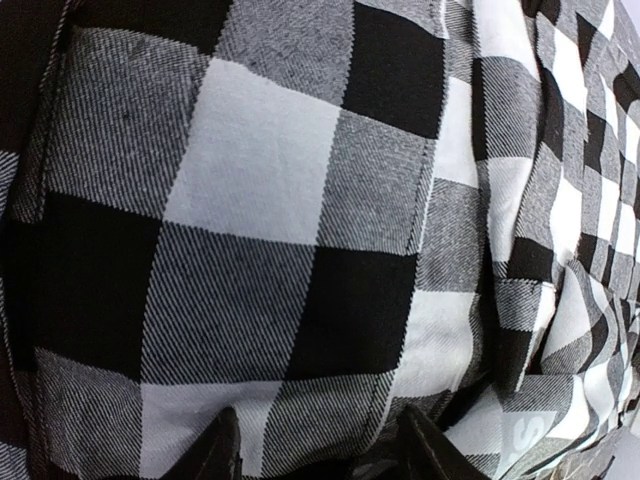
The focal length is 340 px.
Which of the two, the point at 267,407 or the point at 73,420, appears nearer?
the point at 73,420

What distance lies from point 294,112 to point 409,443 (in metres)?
0.09

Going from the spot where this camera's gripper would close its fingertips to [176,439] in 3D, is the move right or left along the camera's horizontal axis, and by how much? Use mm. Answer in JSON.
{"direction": "left", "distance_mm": 39}

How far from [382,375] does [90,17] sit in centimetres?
12.9

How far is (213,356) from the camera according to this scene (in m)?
0.08

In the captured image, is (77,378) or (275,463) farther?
(275,463)

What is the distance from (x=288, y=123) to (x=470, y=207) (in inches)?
2.71

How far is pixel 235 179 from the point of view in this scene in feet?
0.26

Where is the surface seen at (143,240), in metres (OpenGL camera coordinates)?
(-0.039, 0.000, -0.073)

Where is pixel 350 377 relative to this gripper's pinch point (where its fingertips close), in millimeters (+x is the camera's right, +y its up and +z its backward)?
(9, 13, -5)

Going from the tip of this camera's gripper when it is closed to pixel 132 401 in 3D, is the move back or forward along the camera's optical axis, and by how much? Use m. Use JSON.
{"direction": "back", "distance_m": 0.020}

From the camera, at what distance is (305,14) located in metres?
0.08

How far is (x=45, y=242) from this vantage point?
62 mm

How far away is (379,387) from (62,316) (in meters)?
0.09

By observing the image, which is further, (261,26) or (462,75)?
(462,75)

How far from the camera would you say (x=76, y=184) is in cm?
6.5

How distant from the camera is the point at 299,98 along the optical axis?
8.3 cm

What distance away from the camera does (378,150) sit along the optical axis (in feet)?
0.31

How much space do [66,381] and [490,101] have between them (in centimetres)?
15.6

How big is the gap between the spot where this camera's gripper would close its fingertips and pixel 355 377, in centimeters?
1.8

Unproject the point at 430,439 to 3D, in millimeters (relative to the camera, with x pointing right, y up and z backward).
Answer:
(29, -48, -70)

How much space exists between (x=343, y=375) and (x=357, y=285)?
28 mm

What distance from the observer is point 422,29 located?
9.6cm

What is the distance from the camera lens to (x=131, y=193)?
0.07 metres

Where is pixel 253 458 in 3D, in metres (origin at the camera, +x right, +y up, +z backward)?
(-0.017, -0.063, -0.086)
